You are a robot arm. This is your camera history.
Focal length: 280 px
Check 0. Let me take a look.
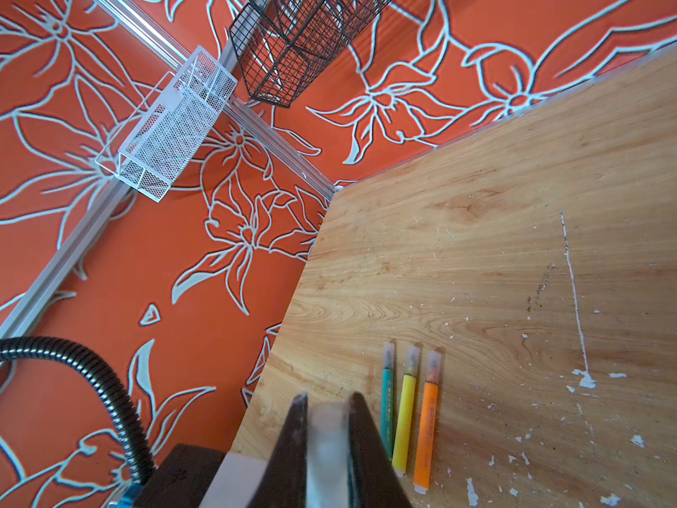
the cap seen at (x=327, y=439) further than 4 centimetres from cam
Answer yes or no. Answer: yes
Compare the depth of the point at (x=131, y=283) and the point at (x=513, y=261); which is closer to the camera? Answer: the point at (x=513, y=261)
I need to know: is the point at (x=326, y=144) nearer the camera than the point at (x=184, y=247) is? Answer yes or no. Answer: no
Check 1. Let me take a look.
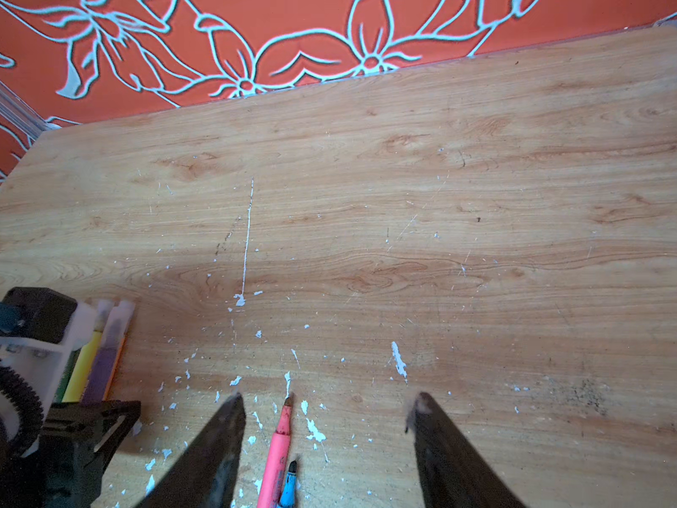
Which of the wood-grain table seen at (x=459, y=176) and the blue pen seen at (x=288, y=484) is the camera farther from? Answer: the wood-grain table
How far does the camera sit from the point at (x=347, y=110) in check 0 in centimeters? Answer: approximately 60.7 centimetres
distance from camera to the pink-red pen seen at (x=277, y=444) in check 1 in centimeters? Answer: approximately 23.1 centimetres
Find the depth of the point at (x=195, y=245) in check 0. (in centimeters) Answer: approximately 62.7 centimetres
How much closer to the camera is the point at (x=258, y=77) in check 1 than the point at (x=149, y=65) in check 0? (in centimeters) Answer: 9.0 centimetres
